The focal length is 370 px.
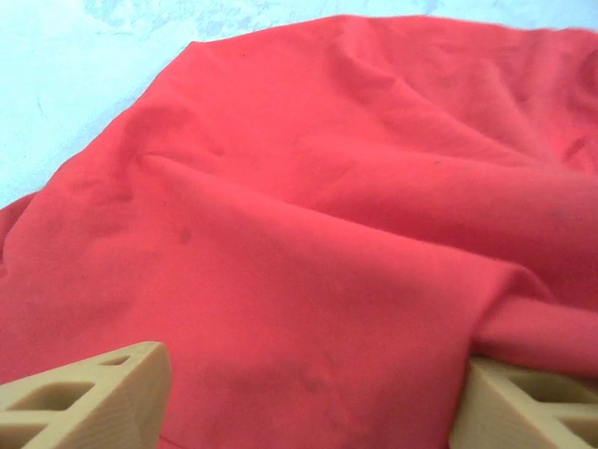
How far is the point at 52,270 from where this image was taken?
160 mm

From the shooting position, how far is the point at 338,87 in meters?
0.25

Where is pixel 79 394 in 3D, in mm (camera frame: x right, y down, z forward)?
(-43, 34, 71)

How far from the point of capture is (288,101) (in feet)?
0.79

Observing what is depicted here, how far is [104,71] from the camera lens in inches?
9.37

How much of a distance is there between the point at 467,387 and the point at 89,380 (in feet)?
0.26

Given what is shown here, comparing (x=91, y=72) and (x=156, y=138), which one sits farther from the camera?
(x=91, y=72)

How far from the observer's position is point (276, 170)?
210mm

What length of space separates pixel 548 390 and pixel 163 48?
10.86 inches

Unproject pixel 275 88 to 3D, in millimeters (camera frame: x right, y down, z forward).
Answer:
(-14, -90, 245)

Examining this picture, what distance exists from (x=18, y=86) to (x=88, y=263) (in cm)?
14.2

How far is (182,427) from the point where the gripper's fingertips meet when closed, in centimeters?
7.9

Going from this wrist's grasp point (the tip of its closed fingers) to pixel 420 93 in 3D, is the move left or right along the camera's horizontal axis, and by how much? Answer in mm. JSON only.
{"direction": "right", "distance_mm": 86}

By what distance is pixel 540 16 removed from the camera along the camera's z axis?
33.2cm

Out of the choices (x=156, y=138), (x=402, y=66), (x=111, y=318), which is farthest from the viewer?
(x=402, y=66)

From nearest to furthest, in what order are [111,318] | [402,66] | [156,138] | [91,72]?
[111,318] → [156,138] → [91,72] → [402,66]

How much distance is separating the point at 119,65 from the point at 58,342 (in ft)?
0.59

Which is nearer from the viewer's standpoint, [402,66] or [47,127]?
[47,127]

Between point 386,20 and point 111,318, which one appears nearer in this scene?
point 111,318

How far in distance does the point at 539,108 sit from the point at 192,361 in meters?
0.29

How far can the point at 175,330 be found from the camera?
156 mm

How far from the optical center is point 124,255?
0.17m

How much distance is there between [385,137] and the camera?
0.23 metres

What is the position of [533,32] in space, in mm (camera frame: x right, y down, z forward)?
(200, -159, 302)

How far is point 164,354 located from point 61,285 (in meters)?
0.10

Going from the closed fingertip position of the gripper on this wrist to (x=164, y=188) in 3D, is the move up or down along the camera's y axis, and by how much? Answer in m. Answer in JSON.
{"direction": "up", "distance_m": 0.051}

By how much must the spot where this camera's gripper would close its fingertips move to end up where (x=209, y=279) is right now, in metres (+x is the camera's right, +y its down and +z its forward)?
(-0.039, -0.009, 0.068)
